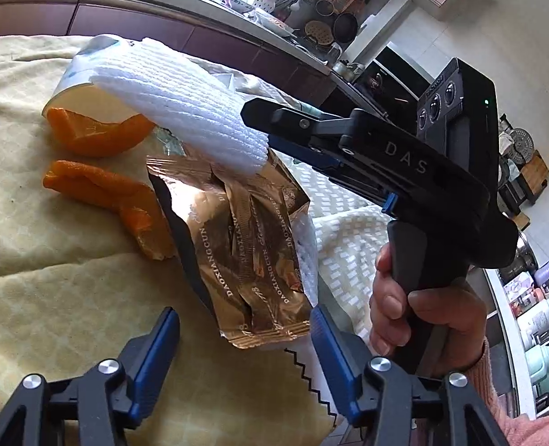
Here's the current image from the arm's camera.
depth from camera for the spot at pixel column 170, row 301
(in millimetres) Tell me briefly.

Its depth is about 126 millimetres.

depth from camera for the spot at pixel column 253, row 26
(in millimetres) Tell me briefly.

Its depth is about 747 millimetres.

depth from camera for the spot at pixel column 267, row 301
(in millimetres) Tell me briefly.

Its depth is about 127 millimetres.

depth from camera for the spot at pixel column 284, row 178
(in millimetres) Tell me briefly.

Its depth is about 200 millimetres.

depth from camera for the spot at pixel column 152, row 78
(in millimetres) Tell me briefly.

Its depth is about 128 millimetres.

